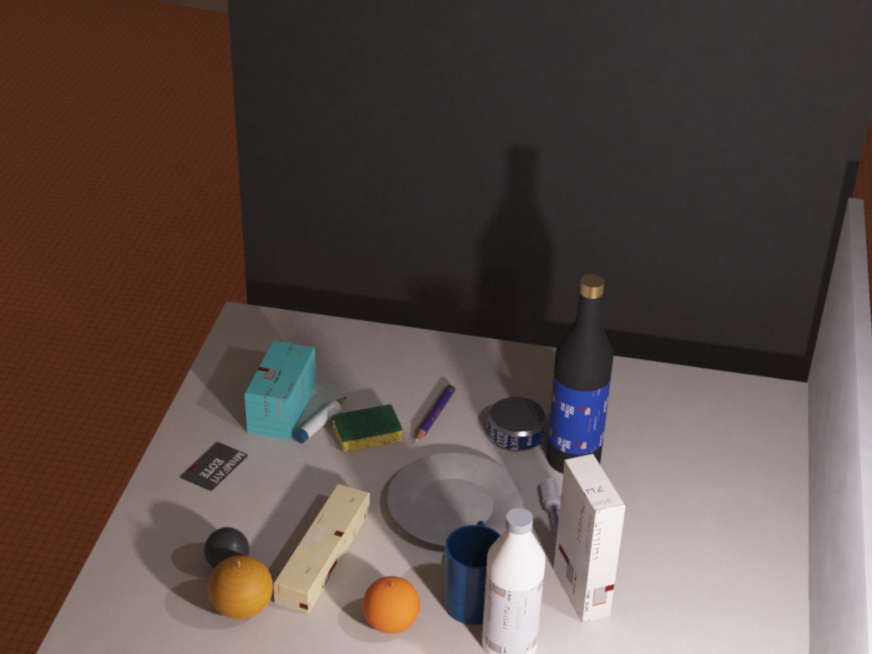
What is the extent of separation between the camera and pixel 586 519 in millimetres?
1737

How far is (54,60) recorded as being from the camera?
4386 millimetres

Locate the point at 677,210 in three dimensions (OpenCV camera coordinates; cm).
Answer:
(36.4, -17.5, 222.5)

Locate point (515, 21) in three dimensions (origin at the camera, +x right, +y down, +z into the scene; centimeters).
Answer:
(11.3, -43.3, 209.6)

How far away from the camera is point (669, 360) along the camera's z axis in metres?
2.391

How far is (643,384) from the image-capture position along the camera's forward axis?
2193 millimetres

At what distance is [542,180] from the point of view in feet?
7.352

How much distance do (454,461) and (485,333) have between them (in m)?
0.446

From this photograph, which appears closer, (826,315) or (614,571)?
(614,571)

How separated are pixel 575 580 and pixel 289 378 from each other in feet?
1.686

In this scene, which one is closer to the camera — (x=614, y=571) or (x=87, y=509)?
(x=614, y=571)

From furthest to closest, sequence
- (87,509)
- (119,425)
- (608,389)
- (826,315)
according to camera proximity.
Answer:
(119,425)
(87,509)
(826,315)
(608,389)

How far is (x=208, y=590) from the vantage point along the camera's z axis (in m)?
1.795

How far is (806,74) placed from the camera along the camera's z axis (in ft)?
6.747

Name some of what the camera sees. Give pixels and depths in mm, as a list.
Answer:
- screwdriver (551, 500): 1957 mm
- box (588, 537): 1740 mm

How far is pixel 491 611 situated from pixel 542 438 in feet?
1.314

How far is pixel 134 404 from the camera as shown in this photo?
3.132 m

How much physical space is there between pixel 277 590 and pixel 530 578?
1.091 ft
